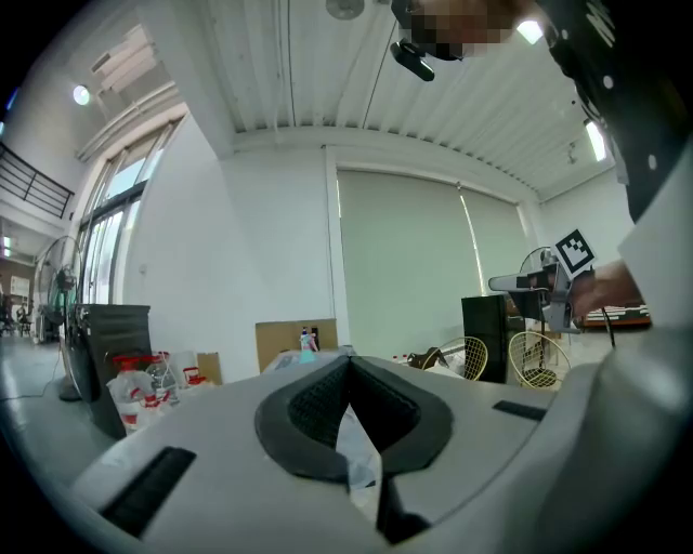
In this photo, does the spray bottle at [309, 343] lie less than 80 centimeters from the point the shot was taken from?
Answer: no
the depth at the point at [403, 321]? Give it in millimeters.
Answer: About 1557 millimeters from the camera.
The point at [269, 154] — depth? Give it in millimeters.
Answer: Somewhere near 1456 millimeters.
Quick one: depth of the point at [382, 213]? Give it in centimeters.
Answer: Its depth is about 172.0 centimeters.
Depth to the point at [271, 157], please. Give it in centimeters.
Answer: Depth: 145.2 centimeters.
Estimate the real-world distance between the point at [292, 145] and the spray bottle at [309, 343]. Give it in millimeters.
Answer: Around 2000 millimeters, point to point.
